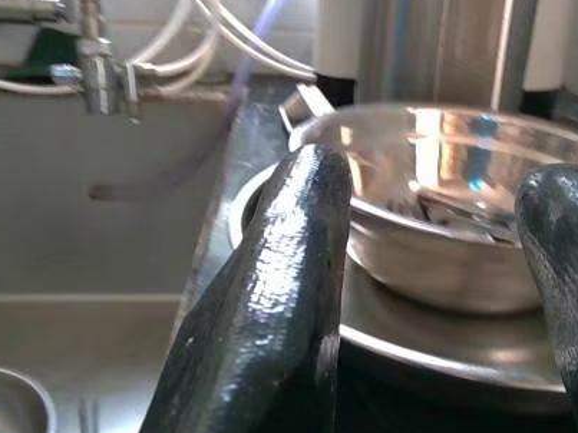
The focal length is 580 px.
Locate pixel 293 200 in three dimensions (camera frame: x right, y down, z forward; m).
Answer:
(0.001, -0.002, 0.077)

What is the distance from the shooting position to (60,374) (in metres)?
0.52

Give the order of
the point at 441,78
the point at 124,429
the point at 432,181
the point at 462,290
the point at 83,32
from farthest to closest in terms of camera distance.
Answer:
1. the point at 124,429
2. the point at 83,32
3. the point at 441,78
4. the point at 432,181
5. the point at 462,290

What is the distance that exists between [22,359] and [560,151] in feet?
1.58

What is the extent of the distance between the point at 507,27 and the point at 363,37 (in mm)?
89

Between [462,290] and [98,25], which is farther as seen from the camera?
[98,25]

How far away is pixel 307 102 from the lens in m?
0.39

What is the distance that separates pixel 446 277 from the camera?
19.8 cm

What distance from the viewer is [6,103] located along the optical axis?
20.73 inches

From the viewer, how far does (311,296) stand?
64 millimetres

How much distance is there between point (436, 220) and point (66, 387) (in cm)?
38.4

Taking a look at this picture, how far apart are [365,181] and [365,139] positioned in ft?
0.07

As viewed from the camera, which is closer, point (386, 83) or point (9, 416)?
point (386, 83)

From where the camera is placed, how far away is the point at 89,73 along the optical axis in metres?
0.41

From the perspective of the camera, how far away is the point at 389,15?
0.34m

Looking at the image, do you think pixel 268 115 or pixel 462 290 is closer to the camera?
pixel 462 290

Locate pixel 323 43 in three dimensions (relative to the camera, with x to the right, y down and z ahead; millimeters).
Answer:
(27, -138, 445)

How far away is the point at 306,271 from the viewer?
66 millimetres

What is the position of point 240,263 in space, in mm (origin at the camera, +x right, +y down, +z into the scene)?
(-5, 5, 68)

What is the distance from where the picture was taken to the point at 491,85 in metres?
0.33

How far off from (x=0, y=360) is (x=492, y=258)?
484mm

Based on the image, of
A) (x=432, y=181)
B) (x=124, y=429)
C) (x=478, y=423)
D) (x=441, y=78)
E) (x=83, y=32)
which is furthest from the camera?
(x=124, y=429)

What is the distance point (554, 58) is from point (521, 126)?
20.4 cm
